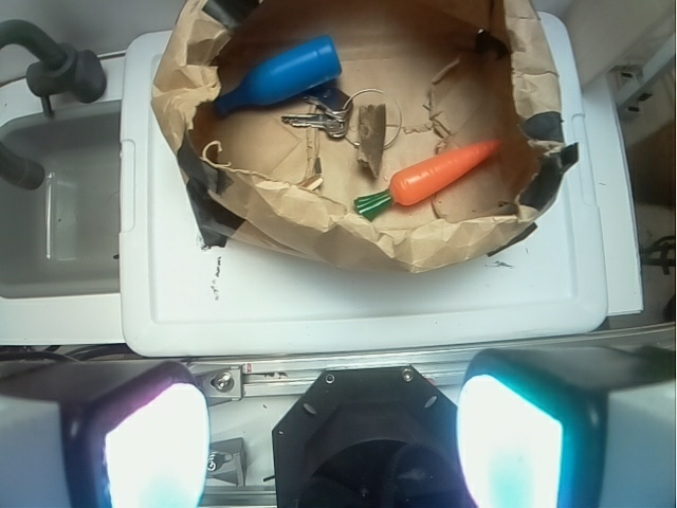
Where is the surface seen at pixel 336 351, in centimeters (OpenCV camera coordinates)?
(1.3, 8.0, 30.1)

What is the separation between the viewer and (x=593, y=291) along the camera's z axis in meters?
0.288

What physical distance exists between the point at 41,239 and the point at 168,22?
0.254 meters

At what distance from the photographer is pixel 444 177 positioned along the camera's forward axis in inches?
11.09

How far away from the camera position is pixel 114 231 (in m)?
0.340

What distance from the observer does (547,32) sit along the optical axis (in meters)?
0.292

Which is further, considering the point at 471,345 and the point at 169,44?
the point at 471,345

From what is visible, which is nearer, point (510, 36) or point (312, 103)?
point (510, 36)

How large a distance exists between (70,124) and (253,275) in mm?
268

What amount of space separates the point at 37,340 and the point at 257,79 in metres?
0.328

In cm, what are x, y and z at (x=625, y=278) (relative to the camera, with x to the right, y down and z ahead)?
(27.3, 1.8, 29.2)

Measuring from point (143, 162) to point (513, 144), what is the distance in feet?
1.045

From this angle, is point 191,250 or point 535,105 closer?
point 535,105

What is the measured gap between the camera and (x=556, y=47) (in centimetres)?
29.1

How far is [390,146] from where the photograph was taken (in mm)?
307

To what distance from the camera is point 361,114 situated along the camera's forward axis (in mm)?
300

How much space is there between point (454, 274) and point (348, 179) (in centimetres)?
12.1

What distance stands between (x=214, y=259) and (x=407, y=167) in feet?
0.597

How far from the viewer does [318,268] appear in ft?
0.969

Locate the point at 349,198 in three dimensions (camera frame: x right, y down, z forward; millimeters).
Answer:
(24, -53, 302)

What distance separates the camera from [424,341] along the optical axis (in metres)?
0.289
